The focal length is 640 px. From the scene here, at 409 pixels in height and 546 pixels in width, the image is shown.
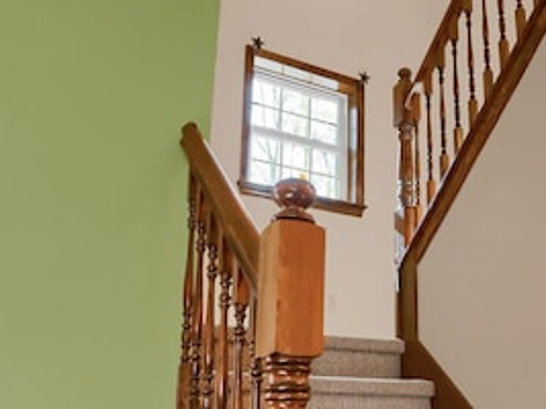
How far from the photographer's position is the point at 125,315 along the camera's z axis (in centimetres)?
223

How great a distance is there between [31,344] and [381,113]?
380cm

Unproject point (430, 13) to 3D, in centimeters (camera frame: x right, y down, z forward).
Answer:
(146, -174, 595)

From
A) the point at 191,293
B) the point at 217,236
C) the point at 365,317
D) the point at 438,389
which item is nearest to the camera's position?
the point at 217,236

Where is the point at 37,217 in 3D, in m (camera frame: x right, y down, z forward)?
(-0.70, 0.06, 2.21)

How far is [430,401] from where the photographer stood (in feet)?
8.74

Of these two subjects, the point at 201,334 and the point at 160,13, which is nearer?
the point at 201,334

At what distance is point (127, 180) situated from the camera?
2.36m

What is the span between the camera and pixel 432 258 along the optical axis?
9.57 feet

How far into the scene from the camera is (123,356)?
2.19 m

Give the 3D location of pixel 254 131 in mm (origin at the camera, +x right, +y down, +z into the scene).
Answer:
(-98, -512, 4933)

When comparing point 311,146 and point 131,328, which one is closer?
point 131,328

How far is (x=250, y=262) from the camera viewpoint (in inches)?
58.0

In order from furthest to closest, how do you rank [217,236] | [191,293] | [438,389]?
[438,389] → [191,293] → [217,236]

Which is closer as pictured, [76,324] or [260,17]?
[76,324]

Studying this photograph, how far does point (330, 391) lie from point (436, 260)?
847 millimetres

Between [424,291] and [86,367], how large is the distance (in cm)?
150

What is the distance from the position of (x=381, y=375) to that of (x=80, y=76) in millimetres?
1704

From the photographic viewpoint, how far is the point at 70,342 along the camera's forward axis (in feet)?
7.01

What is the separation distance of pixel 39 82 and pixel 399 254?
1.70 m

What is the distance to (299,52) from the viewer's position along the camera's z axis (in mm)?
5197

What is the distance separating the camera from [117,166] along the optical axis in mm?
2352

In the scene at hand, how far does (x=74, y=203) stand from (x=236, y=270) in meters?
0.87
